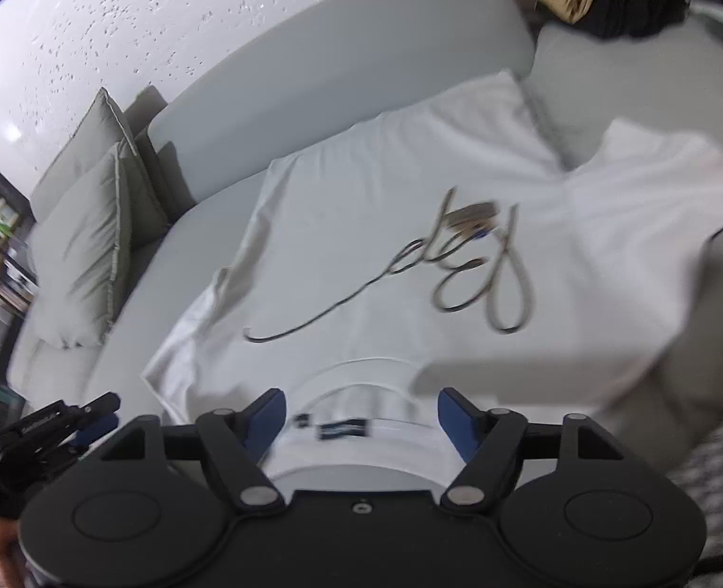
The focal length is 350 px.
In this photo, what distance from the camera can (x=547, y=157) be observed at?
1.000ft

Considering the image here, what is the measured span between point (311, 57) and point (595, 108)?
46.6cm

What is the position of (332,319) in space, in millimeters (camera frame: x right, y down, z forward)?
(-24, 21, 294)

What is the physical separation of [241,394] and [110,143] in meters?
0.857

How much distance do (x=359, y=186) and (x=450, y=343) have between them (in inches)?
10.60

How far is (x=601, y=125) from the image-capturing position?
0.885ft

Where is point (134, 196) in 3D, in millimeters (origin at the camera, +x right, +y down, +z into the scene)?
(-586, -262, 760)

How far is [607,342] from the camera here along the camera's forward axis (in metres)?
0.168

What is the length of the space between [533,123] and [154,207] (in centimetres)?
88.6

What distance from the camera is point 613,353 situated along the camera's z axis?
0.163 m

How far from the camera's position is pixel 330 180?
478mm

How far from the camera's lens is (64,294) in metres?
0.683

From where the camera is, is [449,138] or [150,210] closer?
[449,138]

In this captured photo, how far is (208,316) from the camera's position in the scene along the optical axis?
15.83 inches

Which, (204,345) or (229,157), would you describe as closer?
(204,345)

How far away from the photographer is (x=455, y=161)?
1.204ft

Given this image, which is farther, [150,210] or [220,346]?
[150,210]
